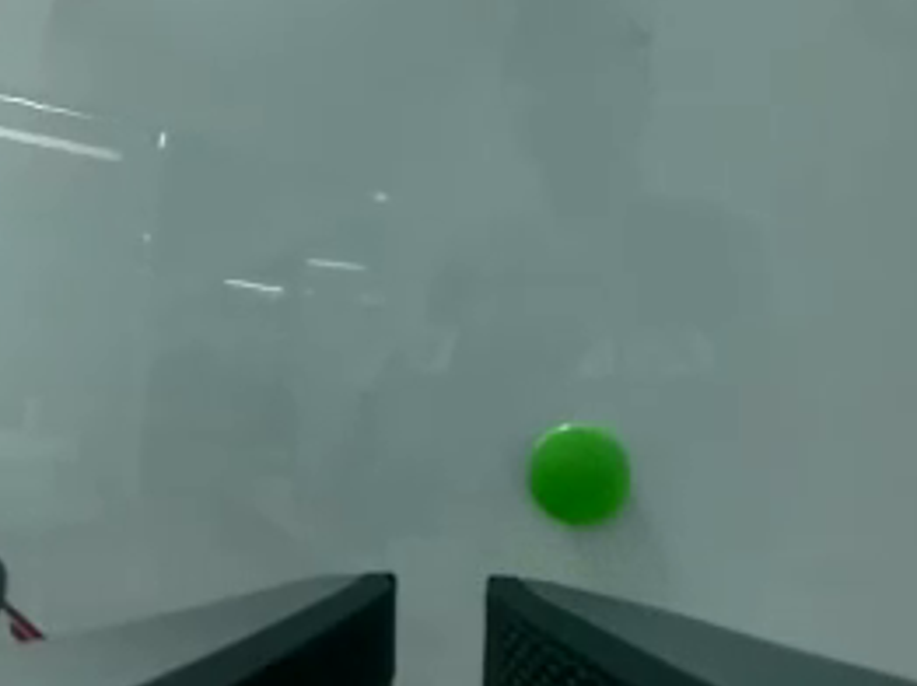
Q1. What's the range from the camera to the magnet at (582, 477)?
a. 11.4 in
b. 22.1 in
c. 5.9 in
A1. c

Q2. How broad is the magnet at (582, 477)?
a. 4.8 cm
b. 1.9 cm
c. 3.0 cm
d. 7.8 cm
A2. c

